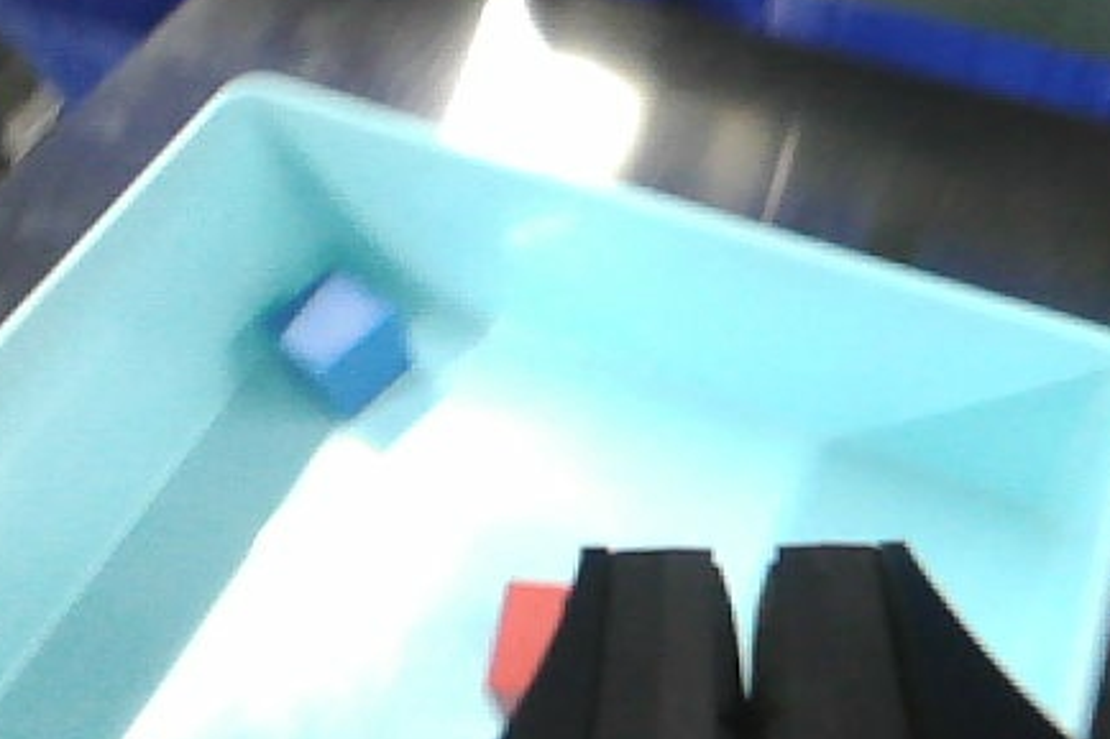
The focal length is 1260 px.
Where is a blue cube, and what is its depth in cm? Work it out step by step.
Location: (338, 341)
Edges: (309, 295), (383, 390)
Apparent size = √((383 - 309)² + (390 - 295)²) = 120 px
Real size ≈ 4.5 cm
Depth = focal length × real size / apparent size = 1260 × 4.5 / 120 = 47.2 cm
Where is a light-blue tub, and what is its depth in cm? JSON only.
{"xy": [1047, 356], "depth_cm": 38.3}
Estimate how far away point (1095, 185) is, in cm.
55.9
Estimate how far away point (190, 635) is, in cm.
42.4
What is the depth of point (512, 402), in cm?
48.1
